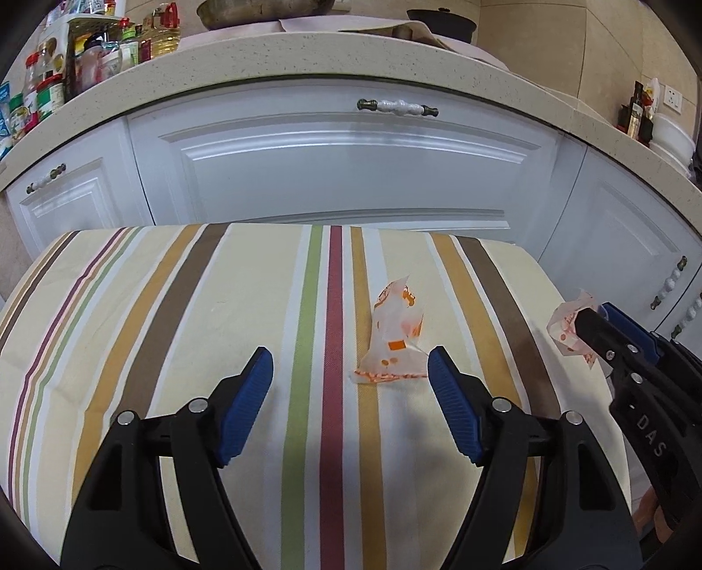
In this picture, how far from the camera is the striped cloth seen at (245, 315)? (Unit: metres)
about 0.19 metres
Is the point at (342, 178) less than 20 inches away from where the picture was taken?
yes
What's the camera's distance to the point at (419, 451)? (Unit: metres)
about 0.13 metres
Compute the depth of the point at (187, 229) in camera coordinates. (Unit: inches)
about 11 inches
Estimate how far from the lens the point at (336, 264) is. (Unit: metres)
about 0.24 metres
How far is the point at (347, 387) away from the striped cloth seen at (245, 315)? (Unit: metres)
about 0.09 metres
